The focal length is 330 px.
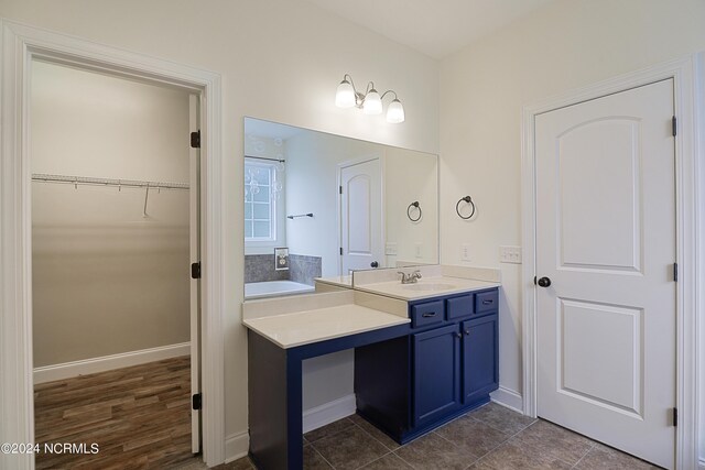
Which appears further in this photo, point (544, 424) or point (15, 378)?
point (544, 424)

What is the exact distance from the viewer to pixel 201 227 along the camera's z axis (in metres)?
1.92

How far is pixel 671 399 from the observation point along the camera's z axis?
1.78m

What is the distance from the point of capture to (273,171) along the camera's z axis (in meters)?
2.12

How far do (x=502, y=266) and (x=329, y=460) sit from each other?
5.82 ft

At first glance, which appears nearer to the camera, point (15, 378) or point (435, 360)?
point (15, 378)

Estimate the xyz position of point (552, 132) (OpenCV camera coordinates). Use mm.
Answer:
(1357, -696, 2250)

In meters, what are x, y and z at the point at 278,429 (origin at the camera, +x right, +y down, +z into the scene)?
(-0.36, 0.94, 1.60)

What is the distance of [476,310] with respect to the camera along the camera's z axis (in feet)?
7.75

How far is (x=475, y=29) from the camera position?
253 centimetres

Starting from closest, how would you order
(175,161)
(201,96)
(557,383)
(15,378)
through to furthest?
(15,378)
(201,96)
(557,383)
(175,161)

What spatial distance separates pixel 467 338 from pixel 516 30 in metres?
2.27

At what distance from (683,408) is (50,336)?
456cm

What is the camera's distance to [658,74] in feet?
5.94

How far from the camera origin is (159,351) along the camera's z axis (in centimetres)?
342

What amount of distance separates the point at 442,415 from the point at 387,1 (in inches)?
109

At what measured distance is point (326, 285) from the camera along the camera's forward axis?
2.34m

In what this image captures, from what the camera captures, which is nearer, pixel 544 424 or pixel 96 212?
pixel 544 424

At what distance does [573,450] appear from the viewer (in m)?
1.96

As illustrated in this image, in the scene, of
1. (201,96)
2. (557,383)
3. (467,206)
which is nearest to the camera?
(201,96)

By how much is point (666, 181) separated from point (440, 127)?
65.3 inches

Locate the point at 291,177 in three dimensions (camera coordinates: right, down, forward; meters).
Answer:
(-0.41, -0.38, 2.22)

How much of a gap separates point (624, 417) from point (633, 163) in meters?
1.48
